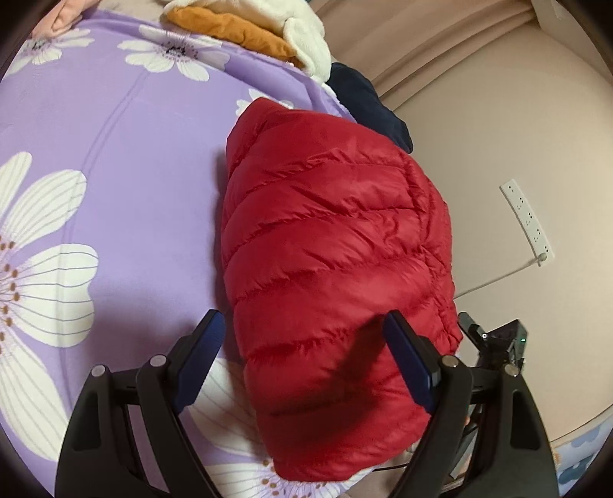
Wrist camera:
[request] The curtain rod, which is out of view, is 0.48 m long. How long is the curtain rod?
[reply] 0.48 m
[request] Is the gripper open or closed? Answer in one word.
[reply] Open
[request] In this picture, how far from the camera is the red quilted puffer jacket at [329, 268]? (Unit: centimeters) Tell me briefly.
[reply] Estimated at 12.7 cm.
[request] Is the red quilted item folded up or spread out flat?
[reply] Folded up
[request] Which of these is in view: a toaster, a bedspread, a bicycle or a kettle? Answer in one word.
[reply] Bedspread
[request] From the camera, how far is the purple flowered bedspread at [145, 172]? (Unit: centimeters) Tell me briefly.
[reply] Maybe 18.4 cm.
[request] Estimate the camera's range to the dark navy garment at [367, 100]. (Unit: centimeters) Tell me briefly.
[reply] That's 56.5 cm.
